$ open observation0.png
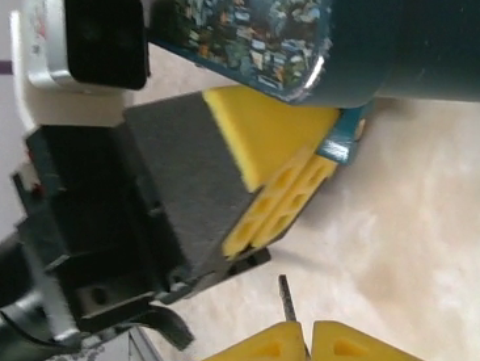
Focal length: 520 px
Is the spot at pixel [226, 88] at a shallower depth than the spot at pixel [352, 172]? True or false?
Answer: true
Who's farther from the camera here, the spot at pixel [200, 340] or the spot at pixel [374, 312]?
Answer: spot at pixel [200, 340]
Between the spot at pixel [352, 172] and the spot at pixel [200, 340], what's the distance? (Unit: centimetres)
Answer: 26.9
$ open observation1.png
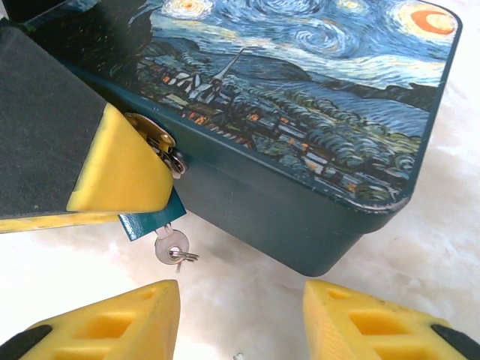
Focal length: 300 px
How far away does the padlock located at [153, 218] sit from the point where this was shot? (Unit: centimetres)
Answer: 11.3
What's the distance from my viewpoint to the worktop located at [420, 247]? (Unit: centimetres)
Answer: 17.5
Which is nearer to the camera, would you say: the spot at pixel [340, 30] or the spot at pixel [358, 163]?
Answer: spot at pixel [358, 163]
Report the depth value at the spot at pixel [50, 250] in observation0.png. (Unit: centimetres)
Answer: 16.6
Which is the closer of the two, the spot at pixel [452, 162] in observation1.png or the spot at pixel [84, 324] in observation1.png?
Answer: spot at pixel [84, 324] in observation1.png
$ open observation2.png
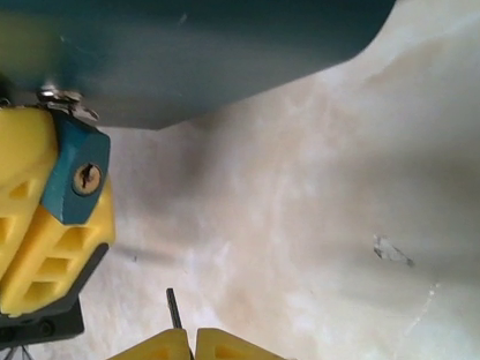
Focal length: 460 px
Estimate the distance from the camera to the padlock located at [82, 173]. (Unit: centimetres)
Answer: 11.1
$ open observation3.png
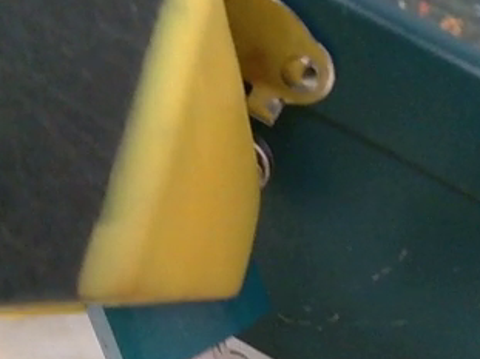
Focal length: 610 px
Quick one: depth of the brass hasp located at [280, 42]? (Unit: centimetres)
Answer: 7.9
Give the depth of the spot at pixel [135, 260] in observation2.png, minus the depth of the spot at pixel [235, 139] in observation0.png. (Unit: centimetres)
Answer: 11.1
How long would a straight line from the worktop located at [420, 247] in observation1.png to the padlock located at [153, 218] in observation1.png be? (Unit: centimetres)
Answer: 15.6
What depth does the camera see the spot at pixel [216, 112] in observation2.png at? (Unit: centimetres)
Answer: 18.6
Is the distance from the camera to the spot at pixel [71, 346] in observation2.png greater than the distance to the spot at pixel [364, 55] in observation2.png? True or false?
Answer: true
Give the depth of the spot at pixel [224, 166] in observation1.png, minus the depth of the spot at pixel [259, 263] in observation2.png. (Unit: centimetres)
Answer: -6.2
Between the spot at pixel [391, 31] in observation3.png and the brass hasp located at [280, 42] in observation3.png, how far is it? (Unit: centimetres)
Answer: 1.3
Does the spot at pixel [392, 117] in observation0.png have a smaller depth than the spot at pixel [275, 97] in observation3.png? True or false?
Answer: false
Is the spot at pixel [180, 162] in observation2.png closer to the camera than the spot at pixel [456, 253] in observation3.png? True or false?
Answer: false
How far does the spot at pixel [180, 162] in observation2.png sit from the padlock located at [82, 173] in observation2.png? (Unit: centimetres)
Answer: 10.4
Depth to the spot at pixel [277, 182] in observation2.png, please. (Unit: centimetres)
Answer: 15.6
